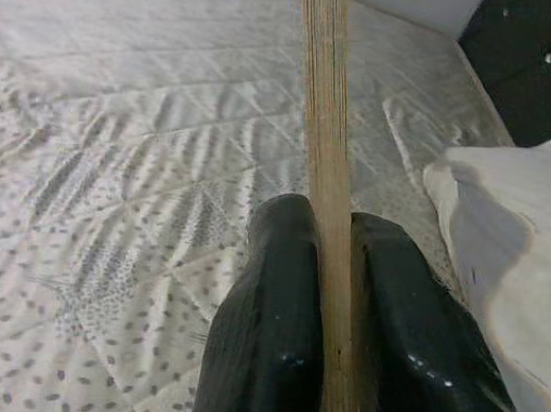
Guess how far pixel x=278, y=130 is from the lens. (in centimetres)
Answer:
It's about 69.3 cm away.
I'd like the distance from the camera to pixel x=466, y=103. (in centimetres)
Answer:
It's about 101.9 cm away.
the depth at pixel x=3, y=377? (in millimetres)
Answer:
Around 353 mm.
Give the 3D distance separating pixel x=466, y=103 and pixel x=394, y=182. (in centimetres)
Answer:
Roughly 45.3 cm.
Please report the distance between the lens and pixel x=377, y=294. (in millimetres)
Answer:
It's about 67 mm away.
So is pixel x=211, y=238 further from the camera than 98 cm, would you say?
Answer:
No
